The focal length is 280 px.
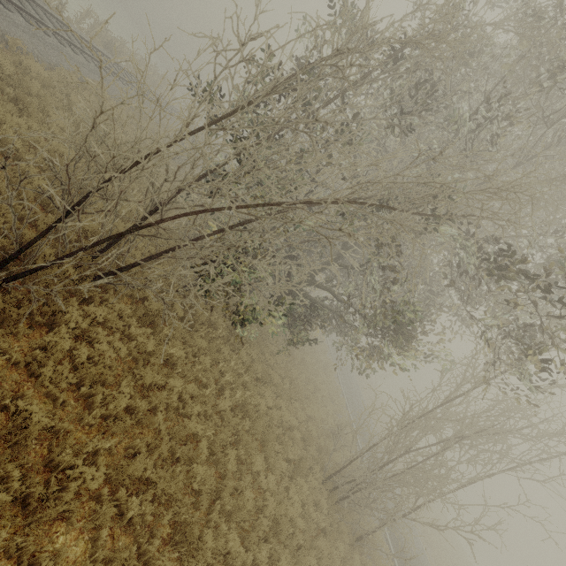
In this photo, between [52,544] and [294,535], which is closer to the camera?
[52,544]

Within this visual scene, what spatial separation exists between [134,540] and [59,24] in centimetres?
2227

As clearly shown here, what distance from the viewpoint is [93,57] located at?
16.0 metres

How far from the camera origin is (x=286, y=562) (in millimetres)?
6949

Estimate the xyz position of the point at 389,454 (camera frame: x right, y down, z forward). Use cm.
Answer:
(431, 693, 1145)

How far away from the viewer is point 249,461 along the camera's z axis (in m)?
8.43

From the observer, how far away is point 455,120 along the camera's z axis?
664cm

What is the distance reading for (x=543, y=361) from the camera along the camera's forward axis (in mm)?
5496

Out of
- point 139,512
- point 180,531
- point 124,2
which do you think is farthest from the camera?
point 124,2

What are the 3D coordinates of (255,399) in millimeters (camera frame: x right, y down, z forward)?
(-1002, 4183, 10180)

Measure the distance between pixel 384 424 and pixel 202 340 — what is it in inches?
1326

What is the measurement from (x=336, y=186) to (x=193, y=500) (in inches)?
559

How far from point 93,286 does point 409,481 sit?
1320 cm

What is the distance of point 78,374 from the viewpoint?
220 inches

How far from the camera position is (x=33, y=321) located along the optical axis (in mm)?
5570

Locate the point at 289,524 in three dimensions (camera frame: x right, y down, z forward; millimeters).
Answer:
(195, 7118, 8328)

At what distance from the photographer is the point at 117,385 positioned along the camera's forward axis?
6.46 meters

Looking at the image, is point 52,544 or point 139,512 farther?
point 139,512

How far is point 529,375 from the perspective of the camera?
240 inches

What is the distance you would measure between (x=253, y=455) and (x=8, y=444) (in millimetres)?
6141

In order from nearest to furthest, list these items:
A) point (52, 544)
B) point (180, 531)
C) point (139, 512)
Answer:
point (52, 544), point (139, 512), point (180, 531)

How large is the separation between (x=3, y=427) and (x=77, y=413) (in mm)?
1283

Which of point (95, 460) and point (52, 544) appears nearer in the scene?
point (52, 544)
